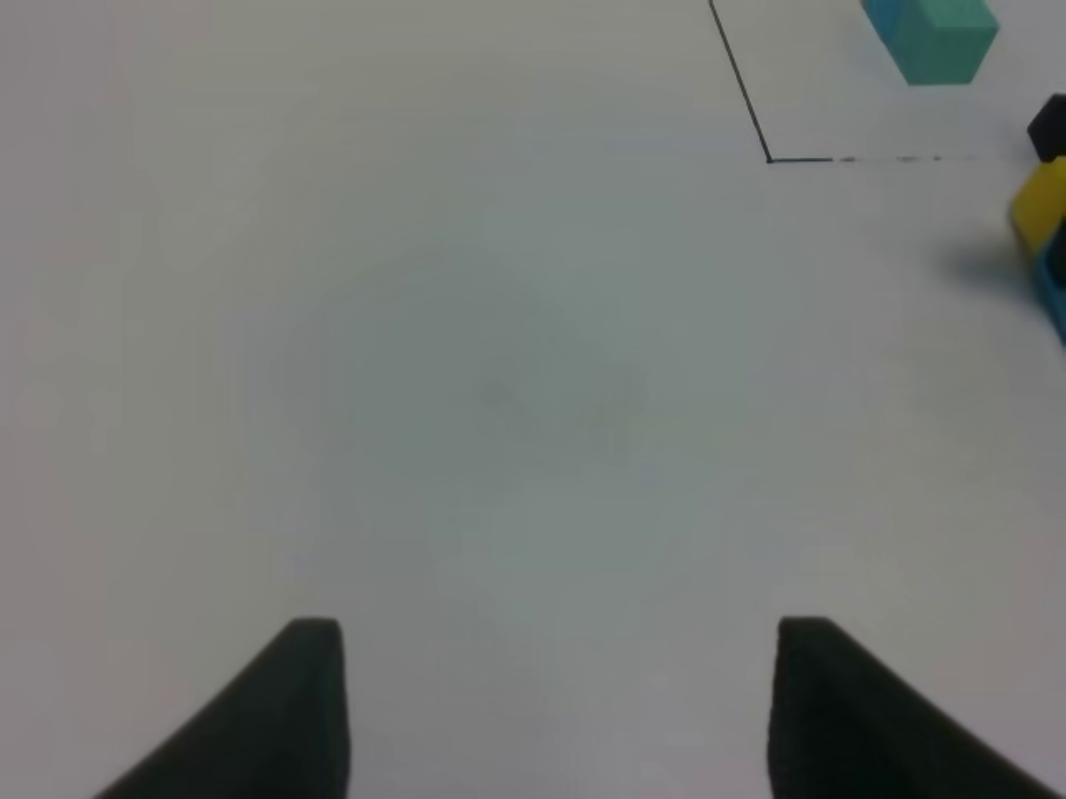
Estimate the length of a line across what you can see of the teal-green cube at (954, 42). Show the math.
Actual size ≈ 5.7 cm
Opposite edges: (890, 42), (991, 42)
Size in the image = 991 − 890 = 101 px
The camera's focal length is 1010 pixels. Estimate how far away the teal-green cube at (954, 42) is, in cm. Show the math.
Distance = focal length × actual size / size in the image = 1010 × 5.7 / 101 = 57.0 cm
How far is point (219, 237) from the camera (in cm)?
48.2
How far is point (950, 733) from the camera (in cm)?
9.3
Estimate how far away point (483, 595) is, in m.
0.376
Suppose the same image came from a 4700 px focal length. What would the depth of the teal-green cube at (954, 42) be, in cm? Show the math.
Distance = focal length × actual size / size in the image = 4700 × 5.7 / 101 = 265.2 cm
